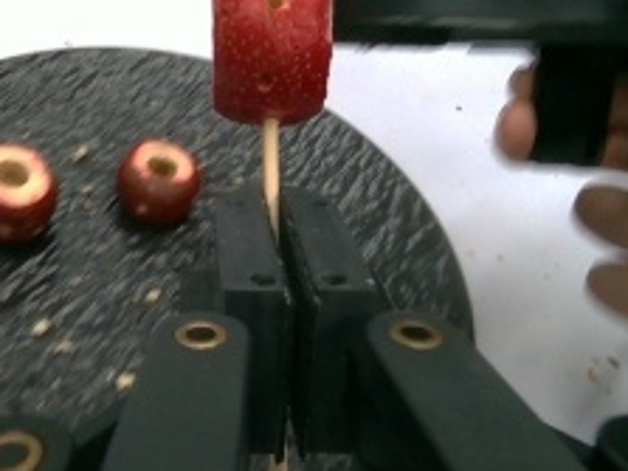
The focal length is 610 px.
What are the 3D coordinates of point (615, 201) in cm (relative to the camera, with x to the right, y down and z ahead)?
(7.4, -0.9, 16.8)

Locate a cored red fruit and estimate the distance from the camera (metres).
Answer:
[271, 32], 0.085 metres

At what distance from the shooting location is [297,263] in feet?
0.265

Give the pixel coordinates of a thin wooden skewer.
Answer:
[271,156]

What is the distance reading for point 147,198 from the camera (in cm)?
20.1

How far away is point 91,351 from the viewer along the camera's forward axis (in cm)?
17.0

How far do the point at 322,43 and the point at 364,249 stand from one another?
0.467ft

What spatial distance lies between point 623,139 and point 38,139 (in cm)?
18.5

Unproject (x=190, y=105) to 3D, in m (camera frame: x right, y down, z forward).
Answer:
(-0.052, -0.055, 0.251)

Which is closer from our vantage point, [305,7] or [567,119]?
[305,7]

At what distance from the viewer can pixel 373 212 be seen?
238mm

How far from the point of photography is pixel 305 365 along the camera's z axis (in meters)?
0.077

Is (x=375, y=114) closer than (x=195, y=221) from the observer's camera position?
No

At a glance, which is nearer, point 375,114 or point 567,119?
point 567,119

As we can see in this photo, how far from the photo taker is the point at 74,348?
168 mm

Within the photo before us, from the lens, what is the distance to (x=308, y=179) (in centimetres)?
24.6

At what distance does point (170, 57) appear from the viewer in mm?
259

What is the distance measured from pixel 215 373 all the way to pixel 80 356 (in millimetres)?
121
